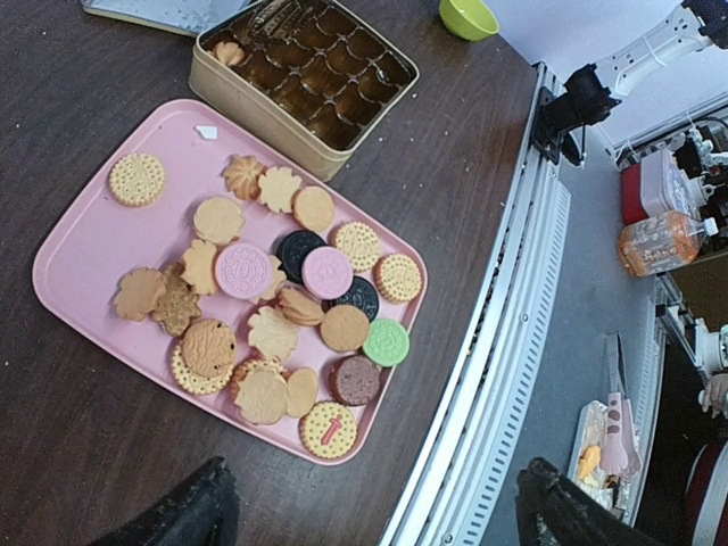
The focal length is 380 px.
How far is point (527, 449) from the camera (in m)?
0.413
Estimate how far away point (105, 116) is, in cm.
26.5
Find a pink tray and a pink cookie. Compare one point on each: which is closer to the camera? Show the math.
Pink tray: pixel (102, 239), depth ≈ 24.8 cm
Pink cookie: pixel (327, 266), depth ≈ 31.8 cm
Comparison: 24.8 < 31.8
Answer: pink tray
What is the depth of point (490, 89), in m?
0.551
